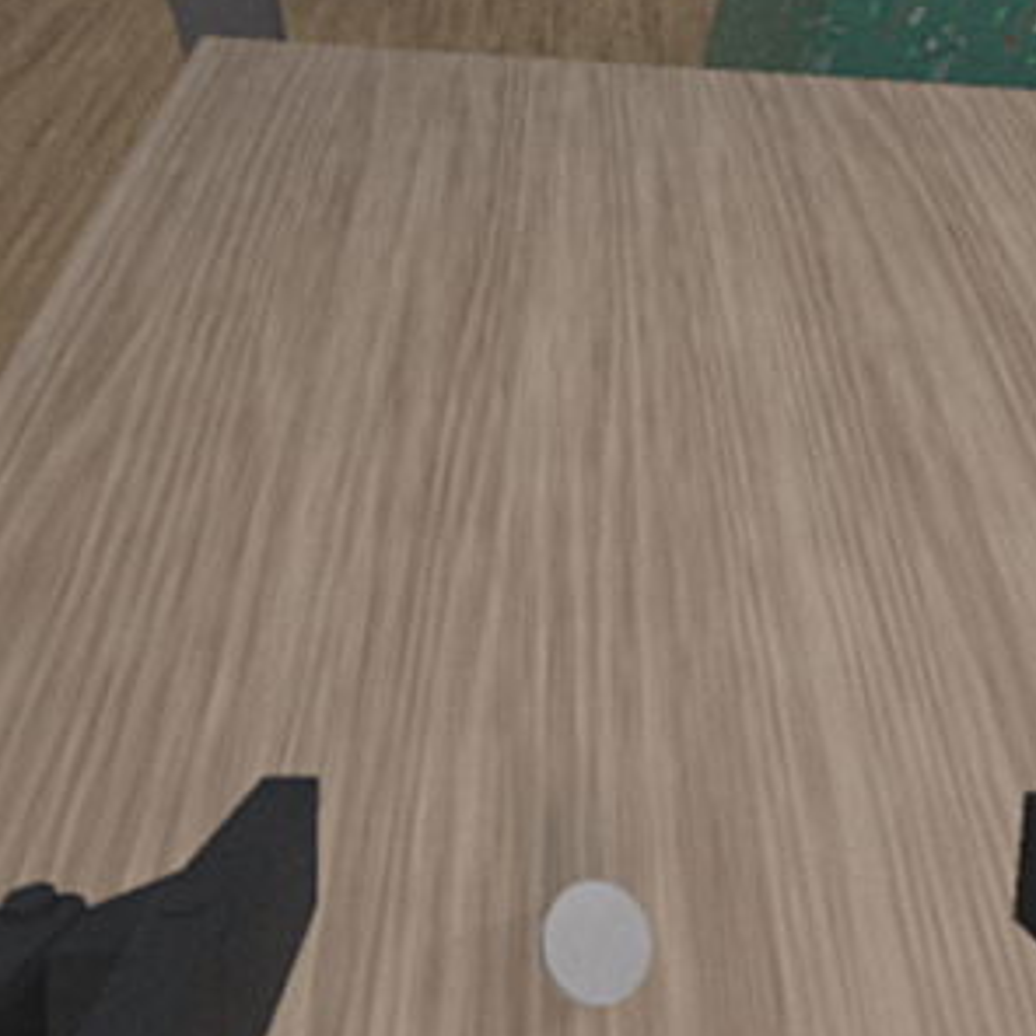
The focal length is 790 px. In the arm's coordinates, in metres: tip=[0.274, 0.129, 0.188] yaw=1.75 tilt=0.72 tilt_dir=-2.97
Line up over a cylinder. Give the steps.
Cylinder: at (593, 946)
Where the gripper would land if lowered straight down: (560, 976)
Gap right in the picture: about 0.012 m
Gap up in the picture: about 0.009 m
Picture right, in the arm's axes = (cos(yaw), sin(yaw)) = (cos(1.75), sin(1.75)) = (-0.178, 0.984)
Picture up, in the arm's axes = (-sin(yaw), cos(yaw)) = (-0.984, -0.178)
Move = gap right * picture right + gap up * picture up = 0.012 * (-0.178, 0.984) + 0.009 * (-0.984, -0.178) = (-0.011, 0.010) m
Goal = tip + move = (0.274, 0.129) + (-0.011, 0.010) = (0.263, 0.139) m
Length of the move = sqrt((-0.011)^2 + 0.010^2) = 0.015 m
Lined up to begin with (within 0.02 m)? 0.015 < 0.02, so yes
